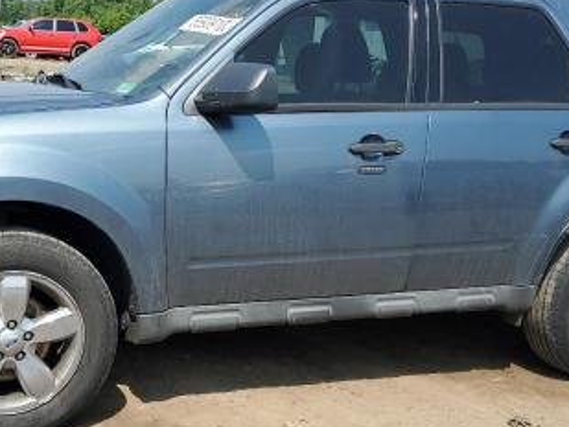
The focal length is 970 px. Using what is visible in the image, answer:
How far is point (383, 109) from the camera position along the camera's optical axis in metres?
4.44

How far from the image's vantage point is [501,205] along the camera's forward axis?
468 centimetres

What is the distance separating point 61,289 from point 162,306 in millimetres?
467

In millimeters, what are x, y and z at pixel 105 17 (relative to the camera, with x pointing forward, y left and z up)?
(50108, 9284, 10183)

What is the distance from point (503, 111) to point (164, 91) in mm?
1685

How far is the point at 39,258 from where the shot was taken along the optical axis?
3730 millimetres

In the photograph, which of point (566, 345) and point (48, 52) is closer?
point (566, 345)

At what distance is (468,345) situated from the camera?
18.6 feet

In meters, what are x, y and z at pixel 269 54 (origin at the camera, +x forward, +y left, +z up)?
(4.28, 0.07, 0.70)

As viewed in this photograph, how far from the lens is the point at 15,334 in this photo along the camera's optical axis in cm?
374

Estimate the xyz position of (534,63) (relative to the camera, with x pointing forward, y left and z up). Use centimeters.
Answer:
(490, -124, 74)

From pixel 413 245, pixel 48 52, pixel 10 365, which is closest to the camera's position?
pixel 10 365

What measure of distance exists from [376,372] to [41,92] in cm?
221

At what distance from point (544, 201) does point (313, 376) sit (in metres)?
1.42

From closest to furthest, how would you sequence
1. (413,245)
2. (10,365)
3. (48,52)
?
(10,365) < (413,245) < (48,52)

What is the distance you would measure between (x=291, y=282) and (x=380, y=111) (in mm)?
876

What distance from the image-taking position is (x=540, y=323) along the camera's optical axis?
4996mm

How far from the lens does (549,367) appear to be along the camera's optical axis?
533 centimetres

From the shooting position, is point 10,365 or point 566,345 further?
point 566,345

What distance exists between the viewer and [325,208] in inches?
168

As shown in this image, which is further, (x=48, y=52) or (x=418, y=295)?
(x=48, y=52)

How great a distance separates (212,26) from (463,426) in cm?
214

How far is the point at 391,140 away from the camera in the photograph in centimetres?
438
